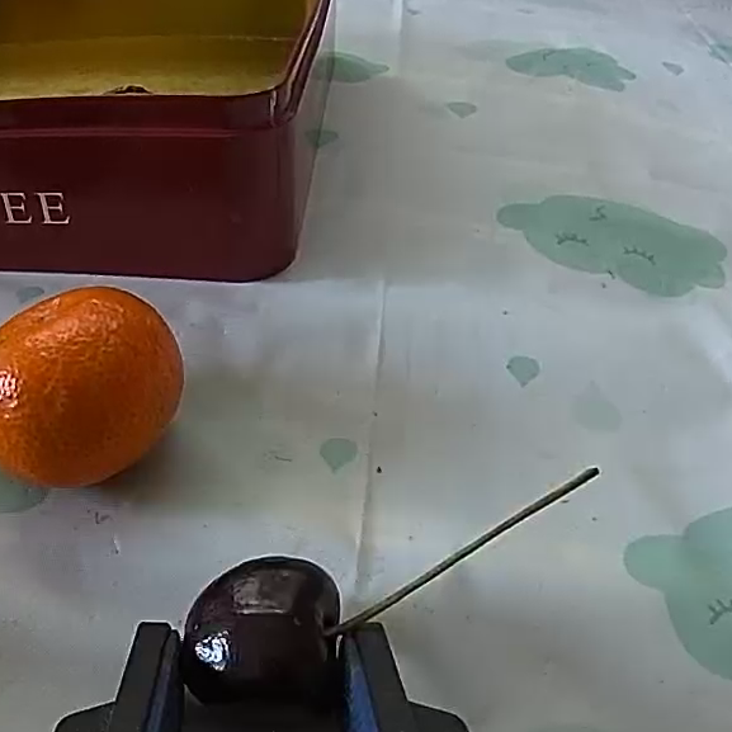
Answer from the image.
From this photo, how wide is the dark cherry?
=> 2.3 cm
